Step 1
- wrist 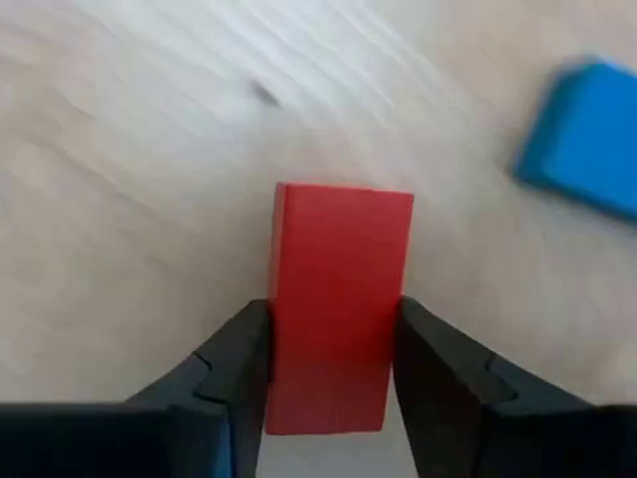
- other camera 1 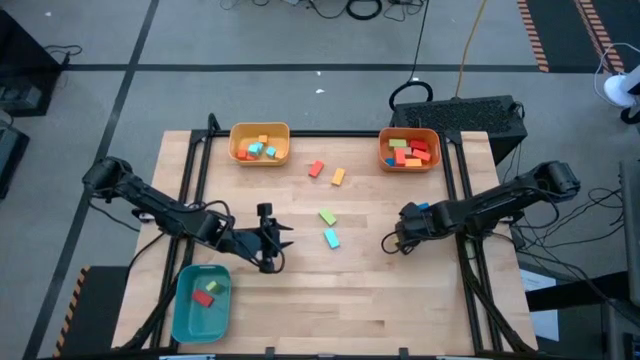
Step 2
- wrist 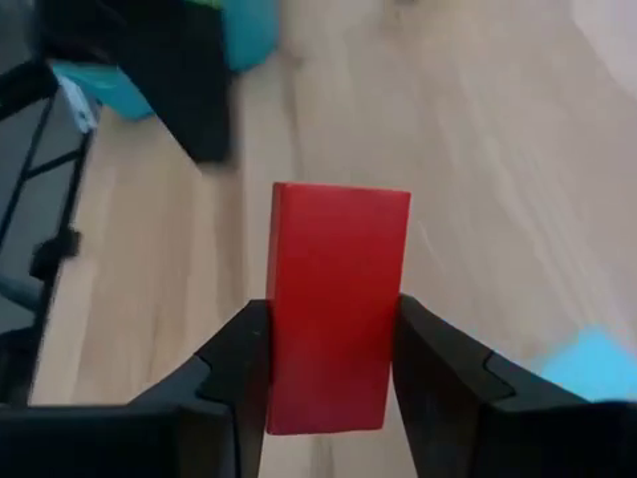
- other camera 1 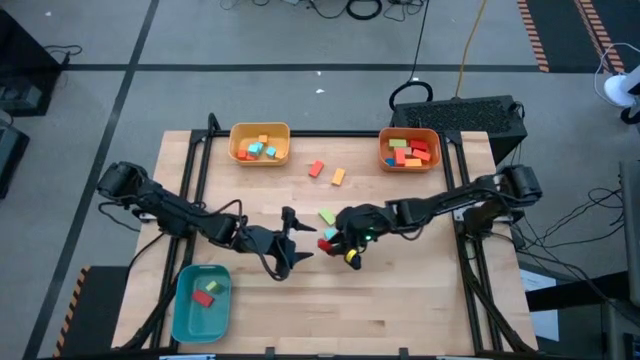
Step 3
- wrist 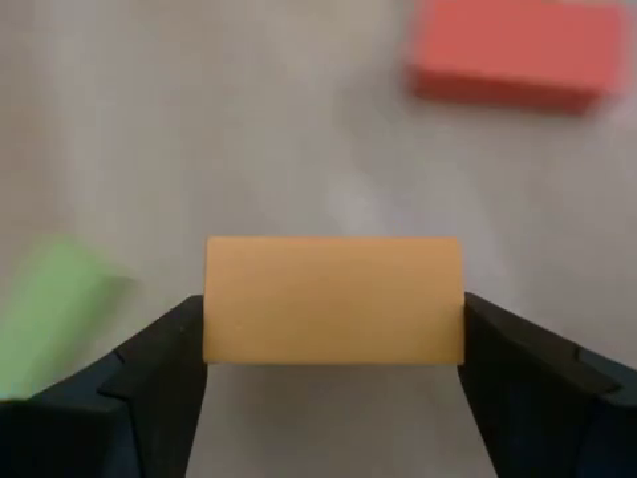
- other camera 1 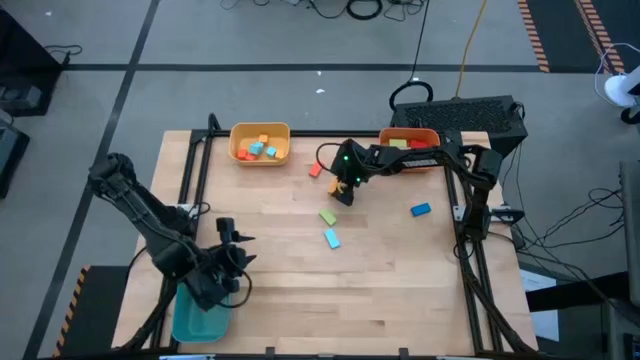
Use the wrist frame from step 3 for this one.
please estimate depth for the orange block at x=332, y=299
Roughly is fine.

About 0.10 meters.

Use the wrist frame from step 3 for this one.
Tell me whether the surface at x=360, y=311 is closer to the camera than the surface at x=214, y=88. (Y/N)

Y.

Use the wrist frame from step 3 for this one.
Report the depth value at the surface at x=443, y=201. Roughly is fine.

About 0.14 meters.

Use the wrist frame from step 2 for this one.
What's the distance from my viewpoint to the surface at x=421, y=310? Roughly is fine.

About 0.10 meters.

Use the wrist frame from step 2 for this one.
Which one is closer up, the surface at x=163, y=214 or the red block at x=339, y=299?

The red block at x=339, y=299.

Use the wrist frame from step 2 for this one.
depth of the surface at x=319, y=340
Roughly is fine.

About 0.10 meters.

